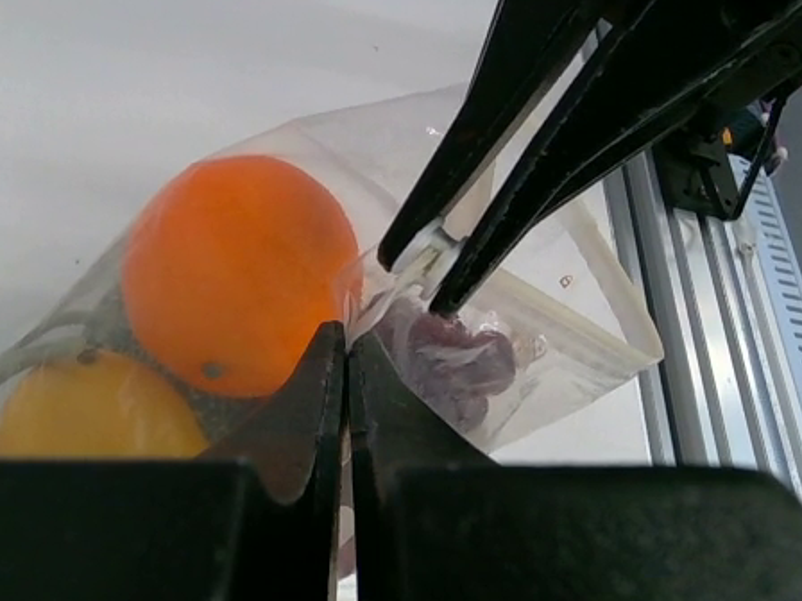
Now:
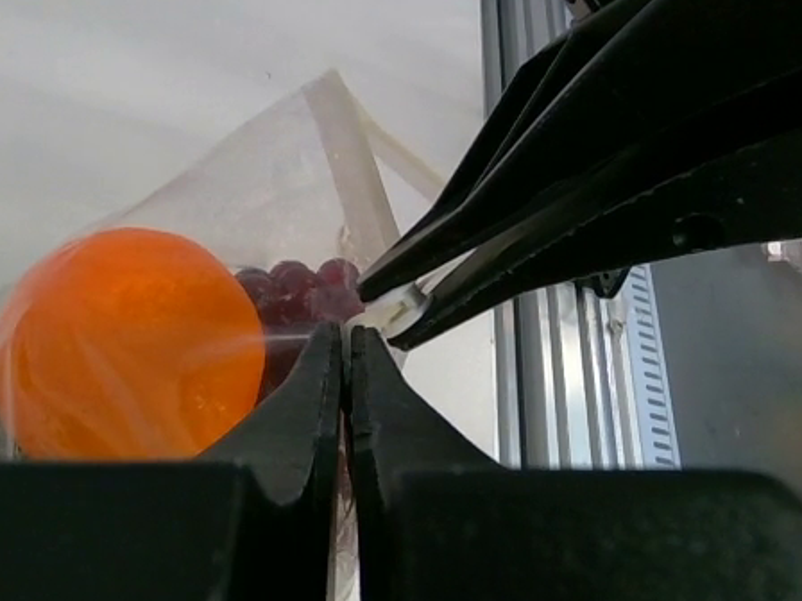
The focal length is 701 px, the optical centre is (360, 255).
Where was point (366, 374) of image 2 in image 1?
on the gripper
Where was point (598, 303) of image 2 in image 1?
[723, 228]
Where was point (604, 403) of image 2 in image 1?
[742, 324]
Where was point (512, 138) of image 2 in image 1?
moved
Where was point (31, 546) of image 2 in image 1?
on the gripper
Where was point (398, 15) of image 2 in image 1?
out of view
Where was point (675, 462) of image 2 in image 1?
out of view
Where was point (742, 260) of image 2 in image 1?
out of view
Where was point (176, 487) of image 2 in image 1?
on the gripper
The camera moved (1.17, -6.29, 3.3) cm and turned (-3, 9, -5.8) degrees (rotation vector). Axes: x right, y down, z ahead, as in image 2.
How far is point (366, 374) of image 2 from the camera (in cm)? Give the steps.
Same point in image 1: it moves with the camera, so can't triangulate
Depth ~ 11.3 cm
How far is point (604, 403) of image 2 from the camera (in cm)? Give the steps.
Same point in image 1: (742, 324)
Lens distortion: small
With the camera's turn undone = (742, 324) rotated by (3, -9, 5.8) degrees = (602, 314)
Parallax in y = 314 - 403 = -89 px
Pixels from centre = 314 - 255 = 59 px
Depth = (focal length * move down - pixels from centre * move ahead) / parallax = (701 * (-6.29) - 59 * 3.3) / (-89) = (-4409.29 - 194.7) / (-89) = -4603.99 / (-89) = 51.7 cm
